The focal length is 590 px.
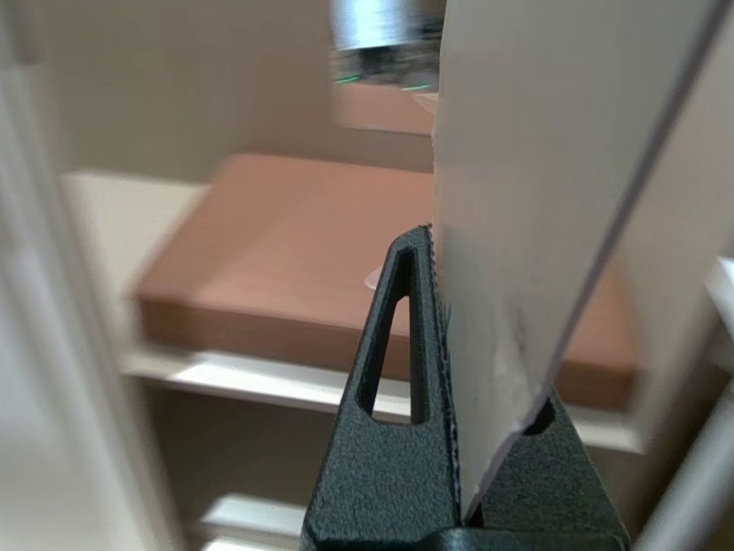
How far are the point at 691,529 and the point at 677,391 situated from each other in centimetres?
16.1

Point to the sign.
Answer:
(540, 132)

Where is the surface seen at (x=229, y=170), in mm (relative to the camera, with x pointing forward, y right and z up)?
(1034, -238, 183)

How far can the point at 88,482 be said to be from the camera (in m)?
0.804

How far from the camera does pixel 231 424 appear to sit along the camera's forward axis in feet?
3.789

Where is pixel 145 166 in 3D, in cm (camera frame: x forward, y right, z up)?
(118.1, -43.8, 21.6)

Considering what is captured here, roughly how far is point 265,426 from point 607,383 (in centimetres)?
67.4

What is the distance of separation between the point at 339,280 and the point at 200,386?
23.3cm

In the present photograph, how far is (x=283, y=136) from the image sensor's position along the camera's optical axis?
109.2 cm

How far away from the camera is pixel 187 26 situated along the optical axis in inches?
38.95

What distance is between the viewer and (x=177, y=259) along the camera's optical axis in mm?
844

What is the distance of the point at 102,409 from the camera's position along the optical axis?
703 mm

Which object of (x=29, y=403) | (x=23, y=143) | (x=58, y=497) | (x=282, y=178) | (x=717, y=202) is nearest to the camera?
(x=23, y=143)

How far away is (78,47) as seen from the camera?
1046 mm

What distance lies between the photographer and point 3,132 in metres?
0.494

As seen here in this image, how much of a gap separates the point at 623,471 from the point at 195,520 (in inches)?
27.68

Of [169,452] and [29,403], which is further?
[169,452]

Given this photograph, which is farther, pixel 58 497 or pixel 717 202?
pixel 58 497
